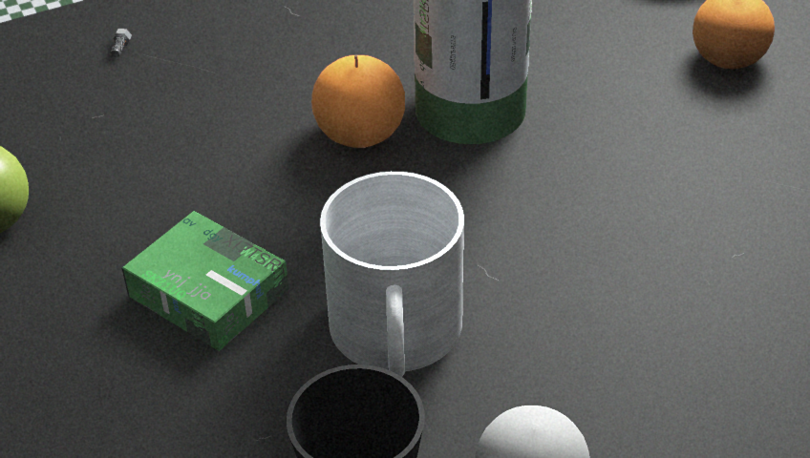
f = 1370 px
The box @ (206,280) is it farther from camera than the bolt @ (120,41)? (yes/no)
no
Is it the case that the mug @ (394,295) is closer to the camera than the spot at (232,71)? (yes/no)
yes
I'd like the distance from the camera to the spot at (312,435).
approx. 79.3 centimeters
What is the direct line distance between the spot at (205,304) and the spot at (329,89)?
approx. 20.8 centimeters
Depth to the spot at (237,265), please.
approx. 92.4 centimeters
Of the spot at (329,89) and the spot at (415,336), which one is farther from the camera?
the spot at (329,89)
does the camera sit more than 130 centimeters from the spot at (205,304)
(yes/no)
no
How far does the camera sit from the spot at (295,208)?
approx. 100.7 centimeters
